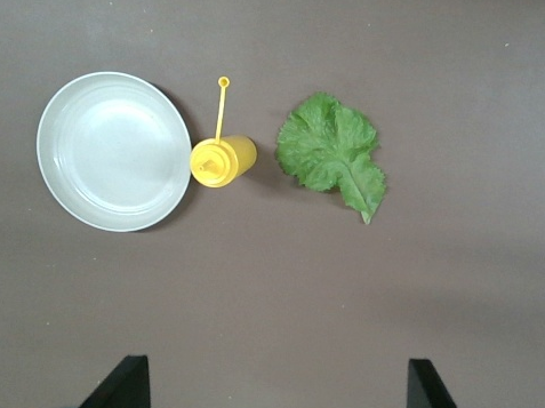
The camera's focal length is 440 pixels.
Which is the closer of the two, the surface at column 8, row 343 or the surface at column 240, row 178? The surface at column 240, row 178.
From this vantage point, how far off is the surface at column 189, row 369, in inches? 25.0 in.
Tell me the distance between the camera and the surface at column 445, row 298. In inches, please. 22.4 in.
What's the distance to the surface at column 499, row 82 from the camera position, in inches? 20.2 in.
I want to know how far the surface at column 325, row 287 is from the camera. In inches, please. 23.1 in.
